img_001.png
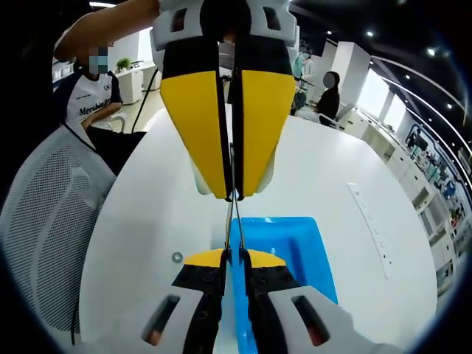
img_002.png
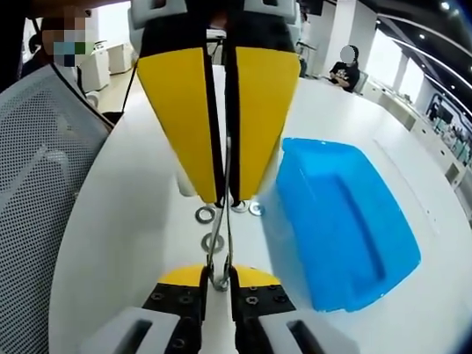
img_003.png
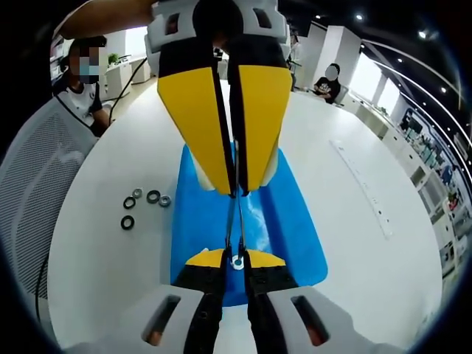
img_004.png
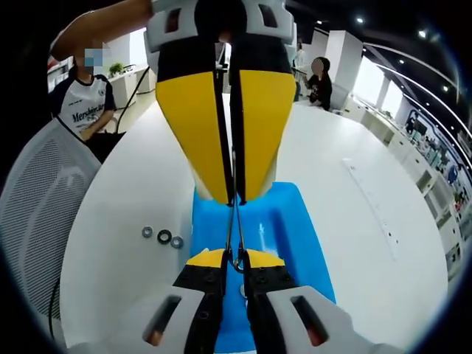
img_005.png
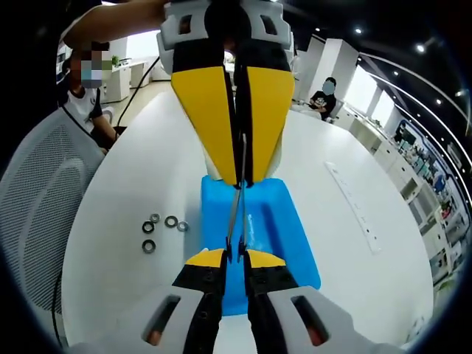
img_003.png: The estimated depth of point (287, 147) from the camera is 0.297 m.
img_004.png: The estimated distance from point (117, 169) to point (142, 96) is 3.912 m.
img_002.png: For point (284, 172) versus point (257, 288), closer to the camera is point (257, 288).
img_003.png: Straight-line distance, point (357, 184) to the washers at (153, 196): 0.378 m.
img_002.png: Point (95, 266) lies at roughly 0.111 m from the camera.
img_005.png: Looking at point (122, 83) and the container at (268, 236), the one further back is point (122, 83).
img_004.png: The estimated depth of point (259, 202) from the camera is 0.198 m.
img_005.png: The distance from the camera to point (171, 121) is 0.398 m.
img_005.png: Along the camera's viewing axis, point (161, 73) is 3.185 m out.
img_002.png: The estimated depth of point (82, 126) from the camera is 0.192 m.
